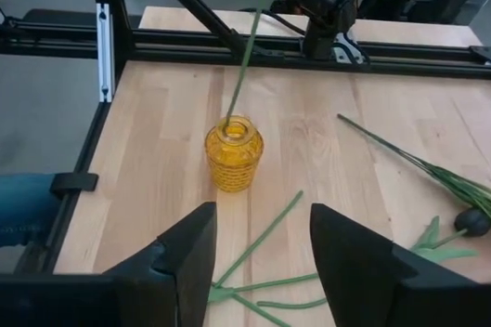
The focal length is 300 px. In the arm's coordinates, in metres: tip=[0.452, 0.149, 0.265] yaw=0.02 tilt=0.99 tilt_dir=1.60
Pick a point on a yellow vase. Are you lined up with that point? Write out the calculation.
Yellow vase: at (234, 145)
Going straight down, the gripper lands at: (250, 324)
Gap right in the image ≈ -0.018 m
Gap up in the image ≈ 0.170 m
Image right, in the arm's axes = (cos(yaw), sin(yaw)) = (cos(0.02), sin(0.02)) = (1.000, 0.020)
Image up, in the arm's axes = (-sin(yaw), cos(yaw)) = (-0.020, 1.000)
Move = gap right * image right + gap up * image up = -0.018 * (1.000, 0.020) + 0.170 * (-0.020, 1.000) = (-0.021, 0.170) m
Goal = tip + move = (0.452, 0.149) + (-0.021, 0.170) = (0.431, 0.319) m
Distance to move = sqrt((-0.021)^2 + 0.170^2) = 0.171 m
Lined up (within 0.02 m)? 0.171 >= 0.02, so no
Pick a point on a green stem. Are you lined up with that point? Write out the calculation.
Green stem: at (257, 242)
Going straight down, the gripper lands at: (250, 324)
Gap right in the image ≈ 0.011 m
Gap up in the image ≈ 0.090 m
Image right, in the arm's axes = (cos(yaw), sin(yaw)) = (cos(0.02), sin(0.02)) = (1.000, 0.020)
Image up, in the arm's axes = (-sin(yaw), cos(yaw)) = (-0.020, 1.000)
Move = gap right * image right + gap up * image up = 0.011 * (1.000, 0.020) + 0.090 * (-0.020, 1.000) = (0.009, 0.090) m
Goal = tip + move = (0.452, 0.149) + (0.009, 0.090) = (0.461, 0.239) m
Distance to move = sqrt(0.009^2 + 0.090^2) = 0.090 m
Lined up (within 0.02 m)? 0.090 >= 0.02, so no
